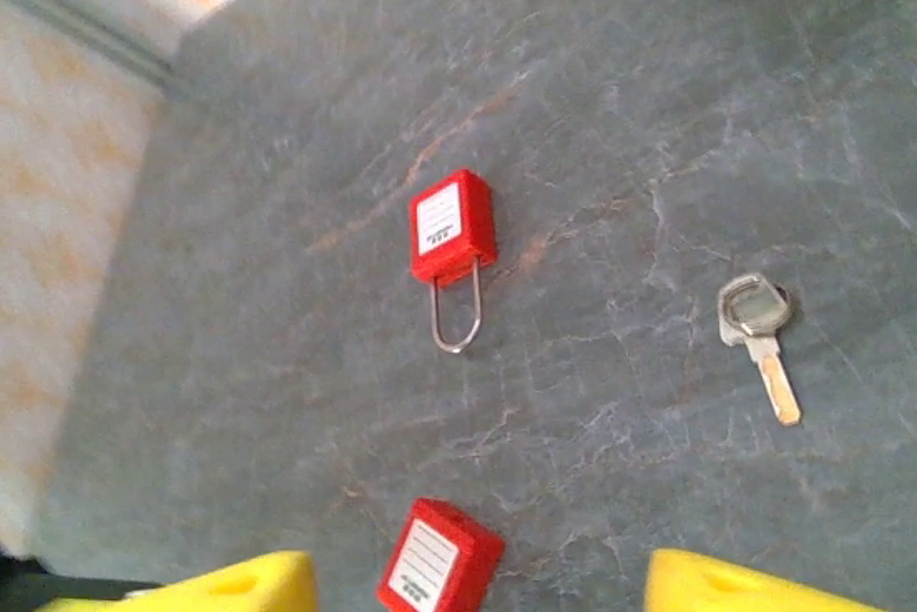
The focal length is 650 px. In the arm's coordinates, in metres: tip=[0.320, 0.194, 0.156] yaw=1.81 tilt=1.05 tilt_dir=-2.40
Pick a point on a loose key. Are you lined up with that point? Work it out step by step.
Loose key: pixel (758, 333)
Going straight down, the gripper lands at: (787, 599)
Offset right in the picture ≈ 0.008 m, after correcting for the viewing angle (in raw pixels, the point is left of the landing spot)
Offset up in the picture ≈ 0.082 m
Picture right, in the arm's axes = (cos(yaw), sin(yaw)) = (cos(1.81), sin(1.81)) = (-0.237, 0.972)
Picture up, in the arm's axes = (-sin(yaw), cos(yaw)) = (-0.972, -0.237)
Move = offset right × picture right + offset up × picture up = 0.008 × (-0.237, 0.972) + 0.082 × (-0.972, -0.237) = (-0.082, -0.012) m
Target = tip + move = (0.320, 0.194) + (-0.082, -0.012) = (0.238, 0.182) m
Length of the move = √((-0.082)² + (-0.012)²) = 0.083 m
Lined up (within 0.02 m)? 0.083 ≥ 0.02, so no
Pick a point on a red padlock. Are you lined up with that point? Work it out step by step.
Red padlock: pixel (437, 574)
Going straight down, the gripper lands at: (787, 599)
Offset right in the picture ≈ -0.121 m
Offset up in the picture ≈ 0.011 m
Picture right, in the arm's axes = (cos(yaw), sin(yaw)) = (cos(1.81), sin(1.81)) = (-0.237, 0.972)
Picture up, in the arm's axes = (-sin(yaw), cos(yaw)) = (-0.972, -0.237)
Move = offset right × picture right + offset up × picture up = -0.121 × (-0.237, 0.972) + 0.011 × (-0.972, -0.237) = (0.018, -0.120) m
Target = tip + move = (0.320, 0.194) + (0.018, -0.120) = (0.338, 0.074) m
Length of the move = √(0.018² + (-0.120)²) = 0.121 m
Lined up (within 0.02 m)? 0.121 ≥ 0.02, so no
